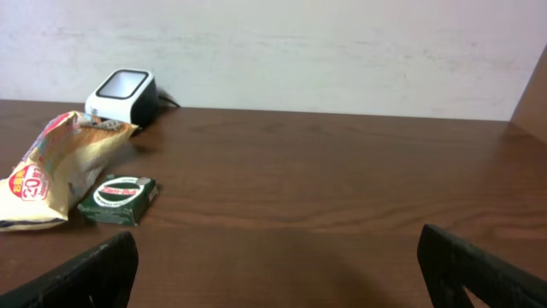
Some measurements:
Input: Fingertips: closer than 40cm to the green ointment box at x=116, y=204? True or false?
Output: True
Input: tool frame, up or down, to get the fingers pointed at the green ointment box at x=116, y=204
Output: Down
